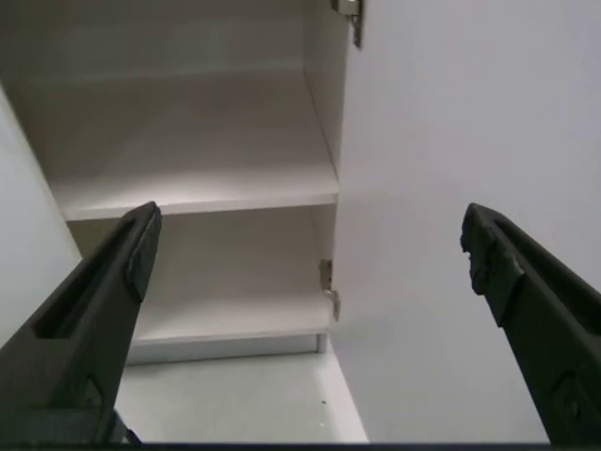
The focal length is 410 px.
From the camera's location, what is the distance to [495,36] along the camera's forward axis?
22.5 centimetres

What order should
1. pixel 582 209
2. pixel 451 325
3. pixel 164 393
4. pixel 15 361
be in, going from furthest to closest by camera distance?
pixel 164 393
pixel 451 325
pixel 582 209
pixel 15 361

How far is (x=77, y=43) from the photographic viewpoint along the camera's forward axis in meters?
0.814

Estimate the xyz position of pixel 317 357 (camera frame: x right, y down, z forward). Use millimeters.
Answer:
(30, 262, 804)

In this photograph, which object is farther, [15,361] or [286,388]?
[286,388]

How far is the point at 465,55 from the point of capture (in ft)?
0.824

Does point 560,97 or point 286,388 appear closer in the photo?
point 560,97

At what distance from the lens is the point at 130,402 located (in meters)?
0.742

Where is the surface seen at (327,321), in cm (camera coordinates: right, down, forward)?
(4.4, 16.9, 71.7)

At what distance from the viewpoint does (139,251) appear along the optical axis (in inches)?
4.15

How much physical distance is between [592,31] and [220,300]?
0.674 m

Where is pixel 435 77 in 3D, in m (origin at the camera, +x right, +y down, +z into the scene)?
(0.092, -0.102, 0.284)

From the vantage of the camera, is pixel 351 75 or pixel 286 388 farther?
pixel 286 388

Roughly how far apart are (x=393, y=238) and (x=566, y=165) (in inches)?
8.07

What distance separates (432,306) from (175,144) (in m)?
0.475

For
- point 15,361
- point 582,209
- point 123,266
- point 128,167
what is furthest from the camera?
point 128,167

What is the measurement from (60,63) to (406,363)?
0.890m

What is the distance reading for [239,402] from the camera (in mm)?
743

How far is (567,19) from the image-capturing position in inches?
7.18

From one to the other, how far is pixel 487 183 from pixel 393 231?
0.475 ft

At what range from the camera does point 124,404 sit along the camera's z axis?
2.427ft

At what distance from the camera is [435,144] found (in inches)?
11.75

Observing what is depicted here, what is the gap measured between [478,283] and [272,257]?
27.91 inches
